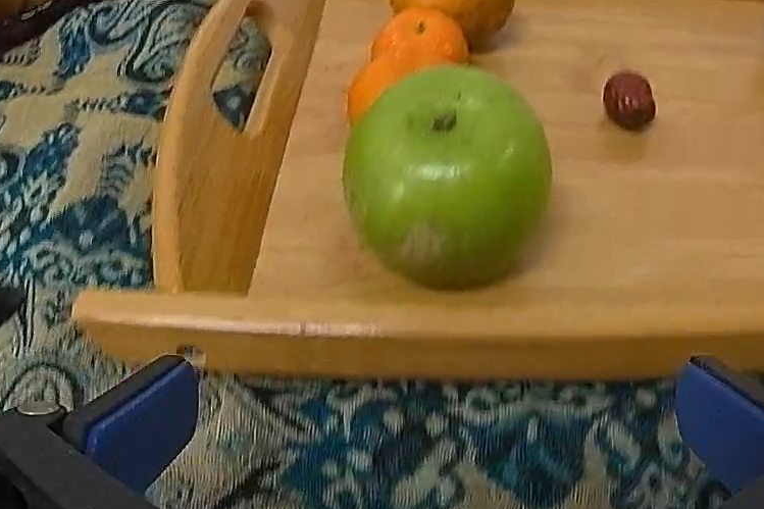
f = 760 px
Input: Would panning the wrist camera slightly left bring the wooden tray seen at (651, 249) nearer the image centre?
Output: no
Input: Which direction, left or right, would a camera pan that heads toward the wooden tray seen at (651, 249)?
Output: right
